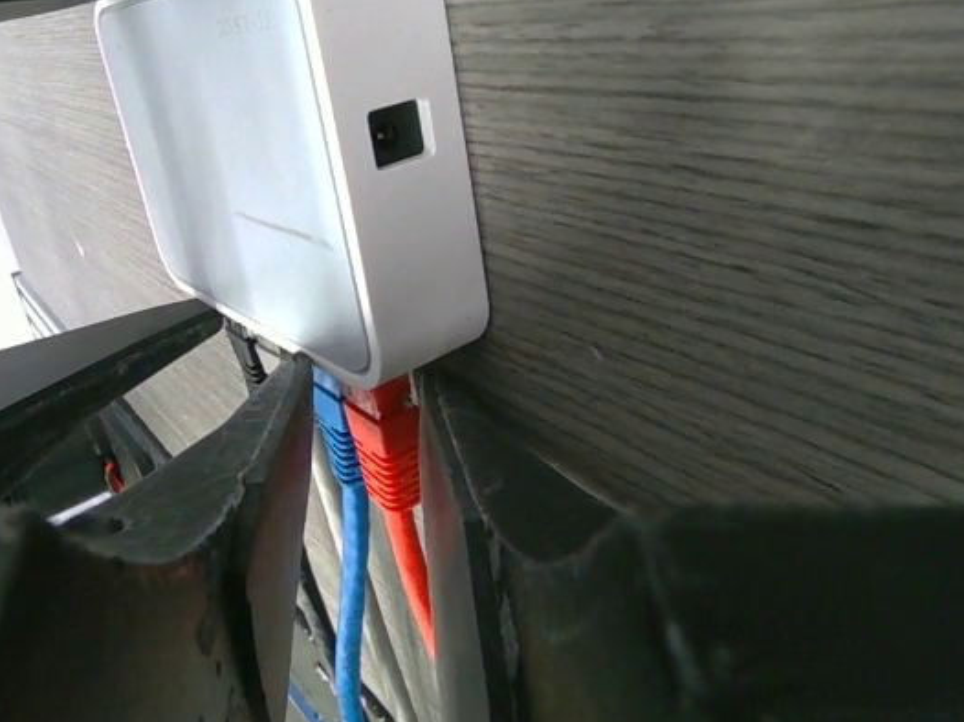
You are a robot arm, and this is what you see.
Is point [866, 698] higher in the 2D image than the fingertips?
No.
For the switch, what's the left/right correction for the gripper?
It's 1.3 cm to the left.
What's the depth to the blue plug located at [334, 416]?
Its depth is about 15.8 cm.
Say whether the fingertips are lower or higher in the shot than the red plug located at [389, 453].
The fingertips are higher in the shot.
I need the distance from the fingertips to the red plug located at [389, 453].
Something like 1.4 cm.
